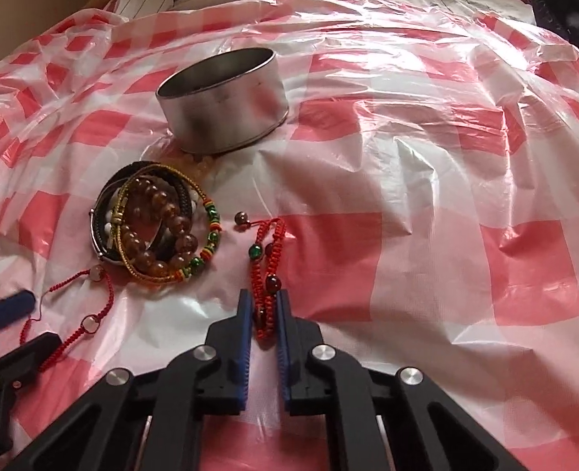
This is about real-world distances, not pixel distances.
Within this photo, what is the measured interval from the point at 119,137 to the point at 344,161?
0.197m

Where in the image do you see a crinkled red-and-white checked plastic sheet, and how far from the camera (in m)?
(422, 197), 0.134 m

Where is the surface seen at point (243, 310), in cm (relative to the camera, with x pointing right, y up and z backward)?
(-1.7, -2.9, -10.5)

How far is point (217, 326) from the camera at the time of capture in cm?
9.6

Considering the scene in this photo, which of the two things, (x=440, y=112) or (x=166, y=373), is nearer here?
(x=166, y=373)

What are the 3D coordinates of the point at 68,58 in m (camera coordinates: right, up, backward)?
(-0.444, 0.366, -0.355)

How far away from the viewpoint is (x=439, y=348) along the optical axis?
3.73 inches

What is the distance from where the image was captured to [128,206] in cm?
16.0

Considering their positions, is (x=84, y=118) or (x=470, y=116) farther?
(x=84, y=118)

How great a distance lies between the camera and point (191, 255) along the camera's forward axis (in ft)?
0.459

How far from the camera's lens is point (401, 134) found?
0.157 metres

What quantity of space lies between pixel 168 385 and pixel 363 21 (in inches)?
17.86

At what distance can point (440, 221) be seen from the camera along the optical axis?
0.125 metres

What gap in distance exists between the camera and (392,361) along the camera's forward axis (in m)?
0.099

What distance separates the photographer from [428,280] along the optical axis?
0.372 ft

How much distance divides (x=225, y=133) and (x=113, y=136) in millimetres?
121

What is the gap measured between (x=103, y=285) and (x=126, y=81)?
0.298m

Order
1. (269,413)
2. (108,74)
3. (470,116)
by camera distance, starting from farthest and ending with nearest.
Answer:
(108,74) → (470,116) → (269,413)
